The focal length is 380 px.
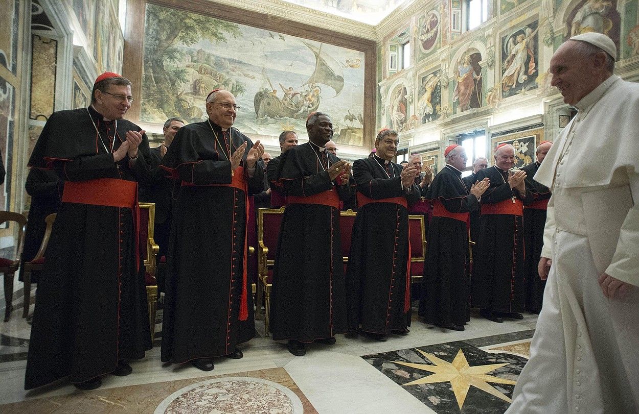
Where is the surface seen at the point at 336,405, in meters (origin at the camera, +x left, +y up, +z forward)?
(-0.10, -1.21, 2.29)

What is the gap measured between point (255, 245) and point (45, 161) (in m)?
2.29

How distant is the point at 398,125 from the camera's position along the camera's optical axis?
49.6ft

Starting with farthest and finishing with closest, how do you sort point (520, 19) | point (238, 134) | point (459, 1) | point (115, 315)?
point (459, 1) > point (520, 19) > point (238, 134) > point (115, 315)

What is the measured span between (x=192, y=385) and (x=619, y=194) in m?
2.66

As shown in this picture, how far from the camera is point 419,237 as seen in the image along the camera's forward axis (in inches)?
201

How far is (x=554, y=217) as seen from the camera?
1975 mm

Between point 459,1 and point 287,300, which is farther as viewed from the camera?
point 459,1

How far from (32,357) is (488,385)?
302 cm

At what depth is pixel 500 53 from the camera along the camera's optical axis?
10.8m

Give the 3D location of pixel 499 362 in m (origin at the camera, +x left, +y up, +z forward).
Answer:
(-1.49, -1.29, 3.10)

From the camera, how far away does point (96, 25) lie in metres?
7.86

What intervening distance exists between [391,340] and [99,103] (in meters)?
3.23

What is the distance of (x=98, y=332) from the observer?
251cm

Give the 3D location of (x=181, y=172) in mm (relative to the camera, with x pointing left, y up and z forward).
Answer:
(1070, 270, 2922)

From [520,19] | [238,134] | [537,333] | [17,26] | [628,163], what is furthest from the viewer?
[520,19]

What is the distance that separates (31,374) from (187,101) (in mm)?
12374

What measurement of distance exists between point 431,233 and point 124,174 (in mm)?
3317

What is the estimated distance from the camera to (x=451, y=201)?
4.31 m

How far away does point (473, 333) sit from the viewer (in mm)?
4023

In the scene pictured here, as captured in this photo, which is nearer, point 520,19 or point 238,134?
point 238,134

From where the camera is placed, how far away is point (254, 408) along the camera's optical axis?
2.23 metres

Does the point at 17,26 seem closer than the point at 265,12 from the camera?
Yes
